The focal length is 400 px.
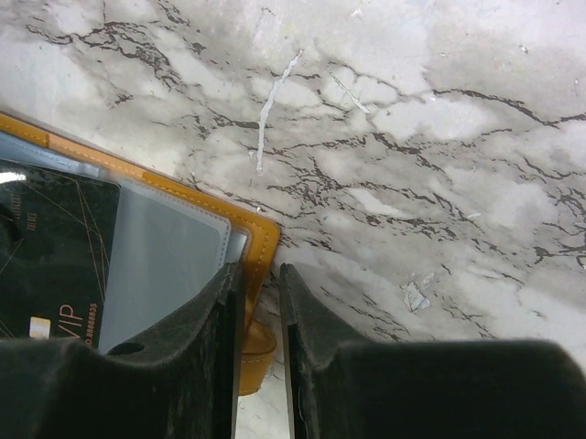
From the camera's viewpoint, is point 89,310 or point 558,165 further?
point 89,310

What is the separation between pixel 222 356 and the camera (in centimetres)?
9.3

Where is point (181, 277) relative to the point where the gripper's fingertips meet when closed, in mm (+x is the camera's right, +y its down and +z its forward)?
(-33, 4, 9)

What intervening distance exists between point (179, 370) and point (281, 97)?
10.3 cm

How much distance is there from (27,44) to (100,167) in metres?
0.06

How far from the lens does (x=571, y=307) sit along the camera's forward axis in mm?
134

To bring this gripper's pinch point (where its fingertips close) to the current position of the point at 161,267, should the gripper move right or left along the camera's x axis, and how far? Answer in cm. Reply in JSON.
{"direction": "left", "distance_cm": 4.1}

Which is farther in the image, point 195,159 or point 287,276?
point 195,159

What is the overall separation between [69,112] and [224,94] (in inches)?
2.65

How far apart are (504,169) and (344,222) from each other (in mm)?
53

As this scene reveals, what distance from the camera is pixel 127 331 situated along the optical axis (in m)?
0.17

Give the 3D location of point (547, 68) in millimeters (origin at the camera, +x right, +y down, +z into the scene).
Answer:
(74, -44, 118)

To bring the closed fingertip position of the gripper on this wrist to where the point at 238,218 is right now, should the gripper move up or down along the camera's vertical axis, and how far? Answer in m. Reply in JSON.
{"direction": "up", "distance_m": 0.020}

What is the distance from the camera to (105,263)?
0.16m

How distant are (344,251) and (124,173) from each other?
0.295 feet

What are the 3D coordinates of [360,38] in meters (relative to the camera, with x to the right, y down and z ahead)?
(0.021, -0.057, 0.126)

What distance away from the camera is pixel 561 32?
0.12 meters

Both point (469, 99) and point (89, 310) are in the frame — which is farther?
point (89, 310)

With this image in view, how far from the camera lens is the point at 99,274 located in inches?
6.31

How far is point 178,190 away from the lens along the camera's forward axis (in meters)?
0.15

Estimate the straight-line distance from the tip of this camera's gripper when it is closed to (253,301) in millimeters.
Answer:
13

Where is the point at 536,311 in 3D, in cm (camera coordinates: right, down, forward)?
(8.2, 3.1, 13.6)

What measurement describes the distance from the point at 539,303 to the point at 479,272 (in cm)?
2.2

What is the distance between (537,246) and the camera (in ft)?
0.43

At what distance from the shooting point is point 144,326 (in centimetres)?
16.5
